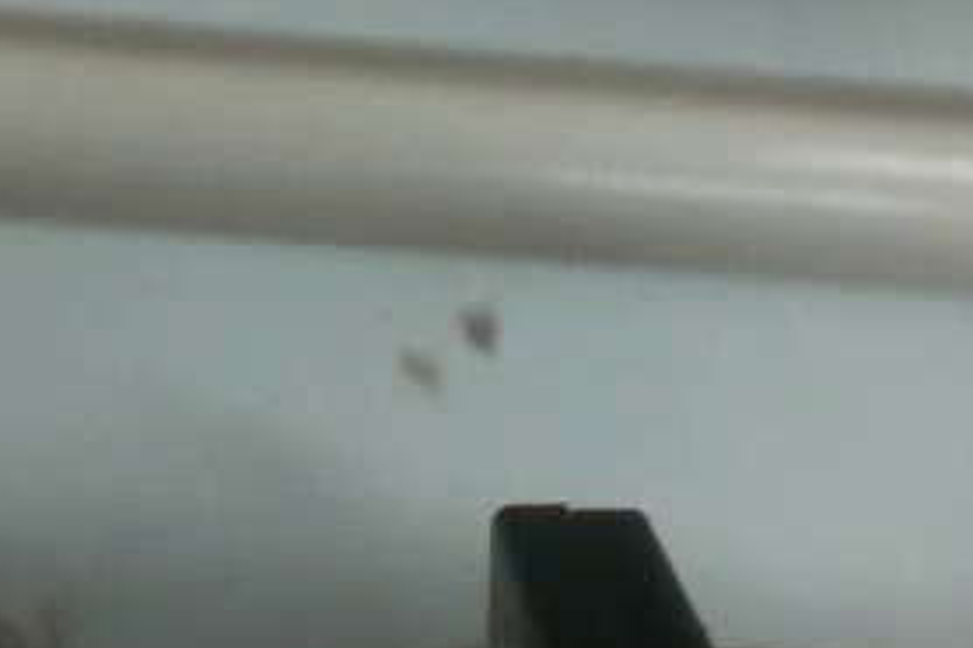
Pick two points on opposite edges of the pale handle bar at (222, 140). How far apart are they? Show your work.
Physical span ≈ 1.5 cm
Opposite edges: (215, 229), (230, 44)
Span in the image = √((230 - 215)² + (229 - 44)²) = 186 px
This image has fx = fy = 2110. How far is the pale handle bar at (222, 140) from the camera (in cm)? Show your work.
Distance = focal length · physical span / span in the image = 2110 · 1.5 / 186 = 17.0 cm
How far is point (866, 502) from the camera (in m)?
0.29
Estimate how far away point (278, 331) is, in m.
0.29
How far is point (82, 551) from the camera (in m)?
0.27
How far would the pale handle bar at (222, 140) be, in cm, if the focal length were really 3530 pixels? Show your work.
Distance = focal length · physical span / span in the image = 3530 · 1.5 / 186 = 28.5 cm
